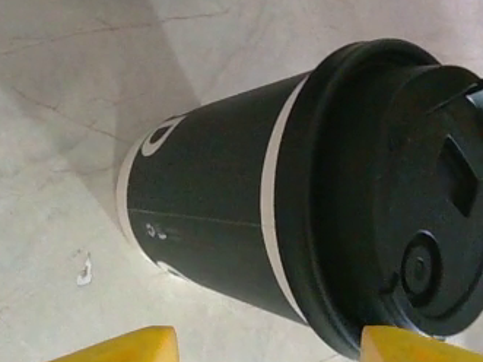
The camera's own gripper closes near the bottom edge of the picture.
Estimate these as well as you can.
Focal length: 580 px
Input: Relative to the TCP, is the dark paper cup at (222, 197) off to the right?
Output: no
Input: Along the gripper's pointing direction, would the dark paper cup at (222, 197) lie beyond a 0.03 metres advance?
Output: yes
